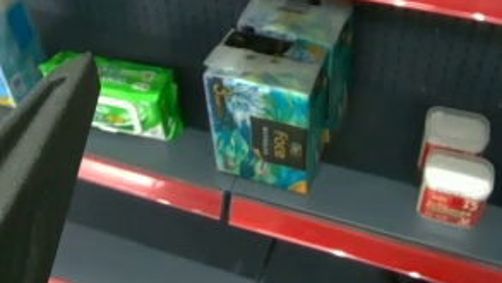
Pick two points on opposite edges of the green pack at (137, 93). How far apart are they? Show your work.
Physical size ≈ 9.4 cm
Endpoints: (131, 133), (142, 65)
Size in pixels = √((142 − 131)² + (133 − 65)²) = 69 px
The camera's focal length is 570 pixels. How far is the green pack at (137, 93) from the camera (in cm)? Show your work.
Distance = focal length × physical size / size in pixels = 570 × 9.4 / 69 = 77.7 cm
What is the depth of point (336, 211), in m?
0.725
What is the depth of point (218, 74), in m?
0.650
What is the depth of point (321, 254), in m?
1.040
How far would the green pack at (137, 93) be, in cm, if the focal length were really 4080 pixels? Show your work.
Distance = focal length × physical size / size in pixels = 4080 × 9.4 / 69 = 555.8 cm
